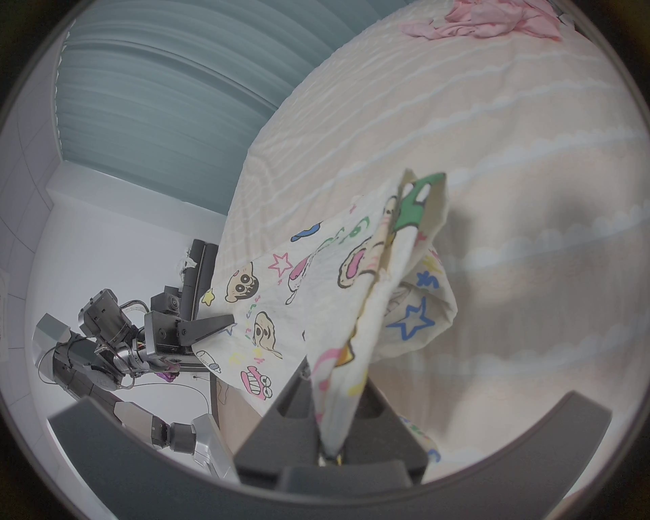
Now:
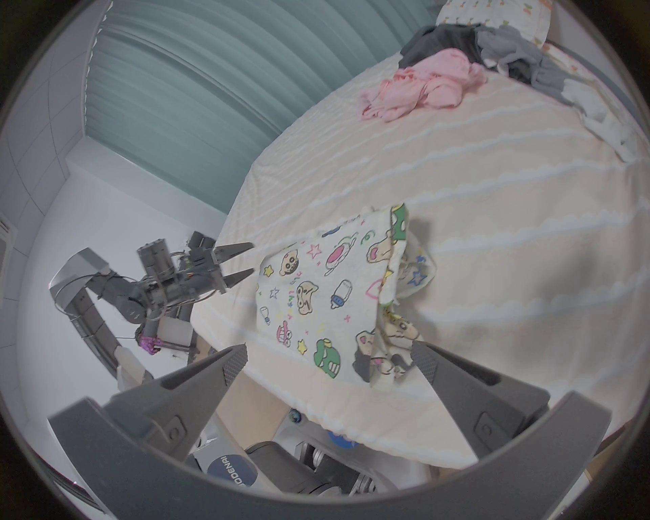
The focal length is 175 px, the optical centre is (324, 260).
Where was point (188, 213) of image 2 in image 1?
[184, 220]
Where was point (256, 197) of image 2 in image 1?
[268, 171]
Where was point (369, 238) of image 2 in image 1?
moved
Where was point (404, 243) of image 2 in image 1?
moved
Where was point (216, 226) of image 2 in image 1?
[217, 230]
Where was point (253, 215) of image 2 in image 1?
[269, 192]
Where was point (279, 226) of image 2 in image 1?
[343, 185]
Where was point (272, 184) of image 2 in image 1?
[292, 145]
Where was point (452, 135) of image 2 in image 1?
out of view
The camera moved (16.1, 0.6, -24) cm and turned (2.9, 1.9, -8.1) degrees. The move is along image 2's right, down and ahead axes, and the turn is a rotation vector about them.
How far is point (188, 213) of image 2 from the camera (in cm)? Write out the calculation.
Same point in image 1: (184, 220)
Lens distortion: too large to triangulate
Depth by eye: about 201.6 cm
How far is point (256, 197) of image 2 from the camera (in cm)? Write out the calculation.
Same point in image 1: (268, 171)
Lens distortion: too large to triangulate
Depth by eye: about 78.5 cm
